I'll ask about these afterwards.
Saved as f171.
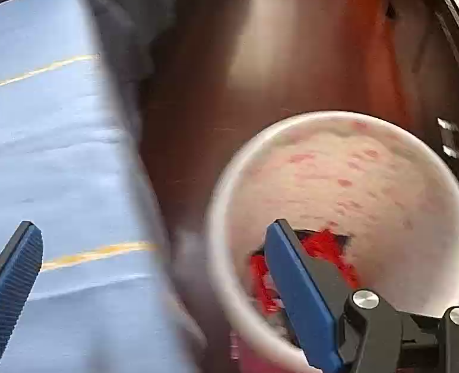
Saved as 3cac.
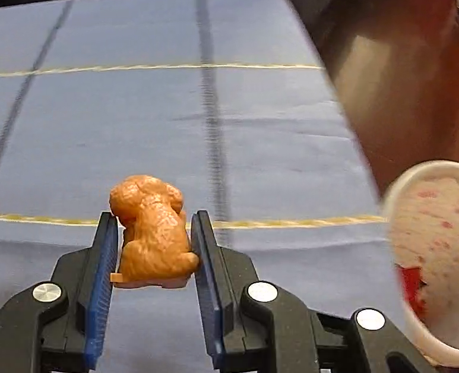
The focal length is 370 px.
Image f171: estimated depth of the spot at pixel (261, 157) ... 30.7 cm
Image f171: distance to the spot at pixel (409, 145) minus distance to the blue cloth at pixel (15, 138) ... 10.6 cm
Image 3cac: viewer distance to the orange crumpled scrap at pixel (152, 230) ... 11.1 cm
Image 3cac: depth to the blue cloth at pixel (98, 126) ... 25.8 cm
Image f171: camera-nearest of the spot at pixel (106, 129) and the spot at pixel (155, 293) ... The spot at pixel (155, 293)
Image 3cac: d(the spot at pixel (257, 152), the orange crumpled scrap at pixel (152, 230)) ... 15.4 cm
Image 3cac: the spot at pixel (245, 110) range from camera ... 27.9 cm
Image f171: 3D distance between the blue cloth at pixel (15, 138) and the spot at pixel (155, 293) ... 13.5 cm
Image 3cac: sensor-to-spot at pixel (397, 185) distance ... 34.7 cm
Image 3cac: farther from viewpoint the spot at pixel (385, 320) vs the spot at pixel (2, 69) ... The spot at pixel (2, 69)
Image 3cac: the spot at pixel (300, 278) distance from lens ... 20.3 cm
